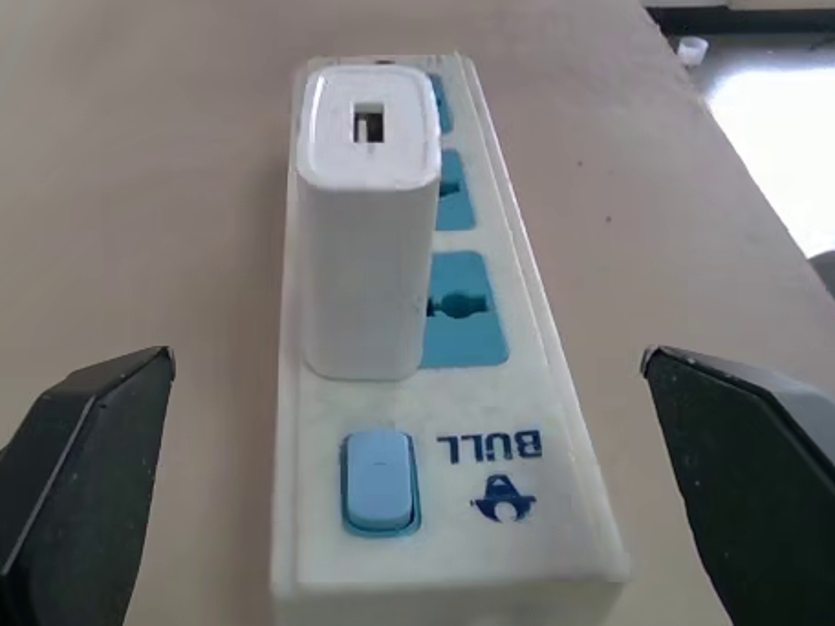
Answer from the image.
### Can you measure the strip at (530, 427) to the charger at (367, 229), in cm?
4.7 cm

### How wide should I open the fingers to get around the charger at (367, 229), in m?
0.021 m

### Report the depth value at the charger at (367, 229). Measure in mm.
111 mm

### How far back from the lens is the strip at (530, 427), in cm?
12.7 cm

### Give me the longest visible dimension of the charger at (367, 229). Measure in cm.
5.6 cm

